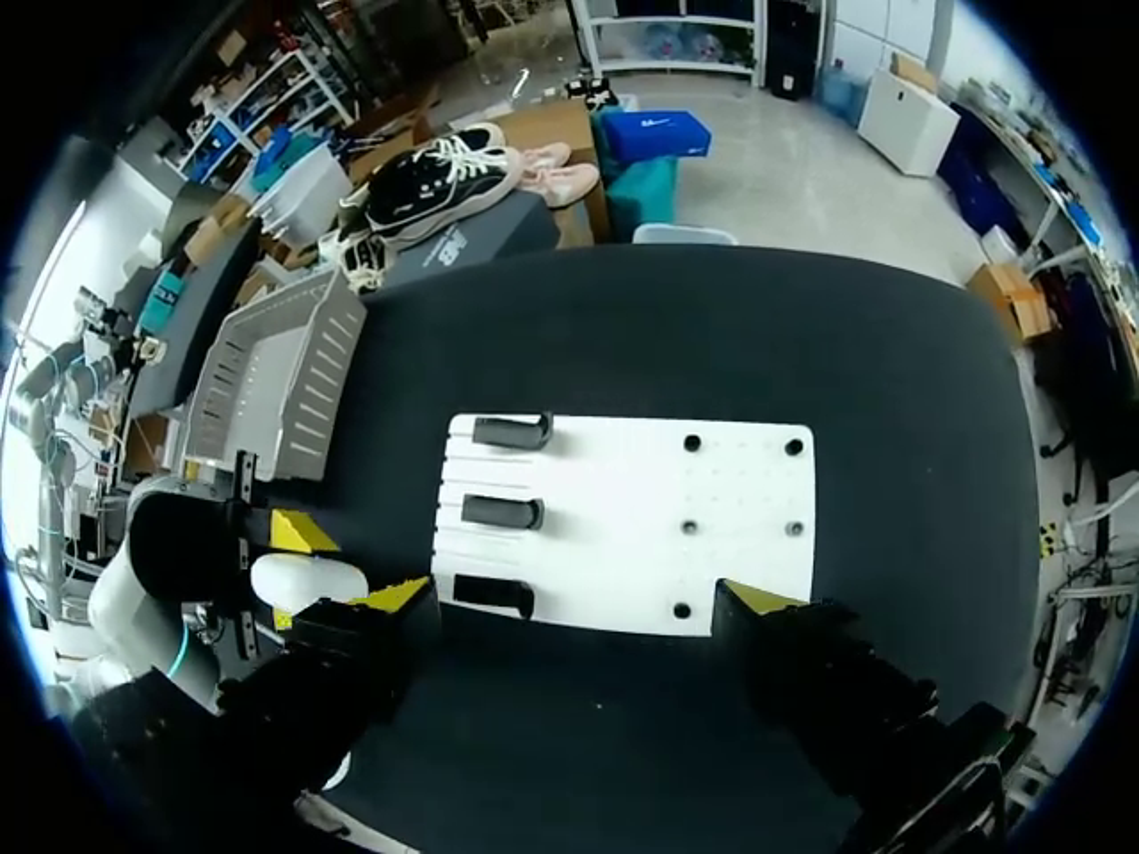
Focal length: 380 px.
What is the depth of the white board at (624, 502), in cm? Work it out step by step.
Actual size ≈ 15.9 cm
Endpoints: (620, 631), (628, 419)
Size in pixels = √((628 - 620)² + (631 - 419)²) = 212 px
Depth = focal length · actual size / size in pixels = 380 · 15.9 / 212 = 28.5 cm
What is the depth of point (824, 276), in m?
0.289
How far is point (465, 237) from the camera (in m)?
0.559
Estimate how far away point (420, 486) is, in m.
0.315
